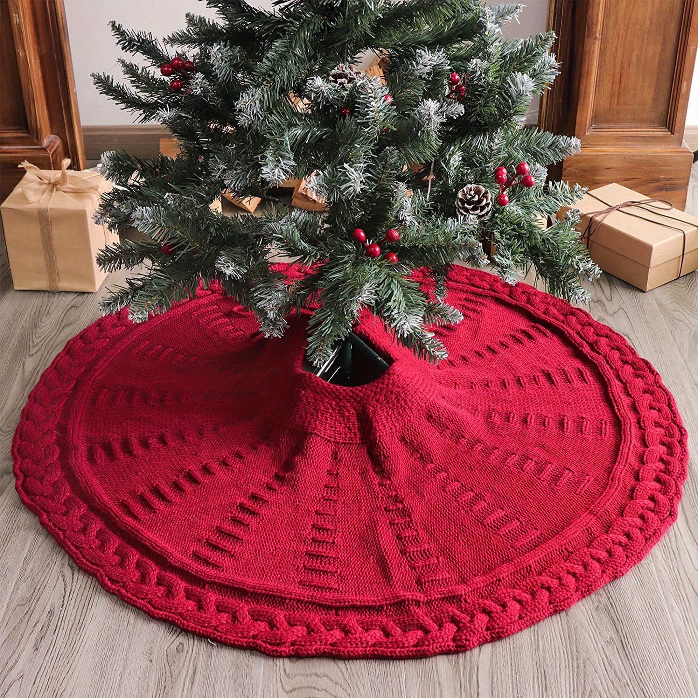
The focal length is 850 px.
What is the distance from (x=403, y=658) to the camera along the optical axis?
119cm

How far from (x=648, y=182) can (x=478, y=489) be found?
1.24 meters

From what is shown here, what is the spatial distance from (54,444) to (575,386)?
0.99 metres

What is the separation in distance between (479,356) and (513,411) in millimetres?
198

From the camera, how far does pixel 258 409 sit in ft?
5.17

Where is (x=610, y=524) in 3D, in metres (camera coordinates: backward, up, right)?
(-1.36, -0.28, 0.42)

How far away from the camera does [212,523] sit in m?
1.38

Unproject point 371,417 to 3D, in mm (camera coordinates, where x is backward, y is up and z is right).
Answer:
(-1479, -118, 39)

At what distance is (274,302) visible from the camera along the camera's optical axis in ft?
4.48

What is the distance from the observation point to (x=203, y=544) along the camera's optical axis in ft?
4.42

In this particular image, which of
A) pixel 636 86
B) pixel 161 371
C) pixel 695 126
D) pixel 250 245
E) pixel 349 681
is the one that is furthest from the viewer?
pixel 695 126

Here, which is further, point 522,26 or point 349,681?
point 522,26

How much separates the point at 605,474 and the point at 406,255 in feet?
1.65

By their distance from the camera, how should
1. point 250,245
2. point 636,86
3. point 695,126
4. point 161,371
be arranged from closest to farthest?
1. point 250,245
2. point 161,371
3. point 636,86
4. point 695,126

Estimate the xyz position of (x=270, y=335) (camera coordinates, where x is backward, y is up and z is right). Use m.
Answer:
(-1.40, 0.02, -0.13)

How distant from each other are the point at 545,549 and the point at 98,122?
2.00 metres

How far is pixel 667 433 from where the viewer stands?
1552 mm

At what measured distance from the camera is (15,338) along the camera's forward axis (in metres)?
1.88

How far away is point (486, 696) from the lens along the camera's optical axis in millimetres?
1145

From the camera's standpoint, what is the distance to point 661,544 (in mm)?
1358

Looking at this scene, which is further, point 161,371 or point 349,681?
point 161,371

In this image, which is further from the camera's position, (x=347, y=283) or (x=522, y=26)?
(x=522, y=26)

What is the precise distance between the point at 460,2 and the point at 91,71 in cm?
156
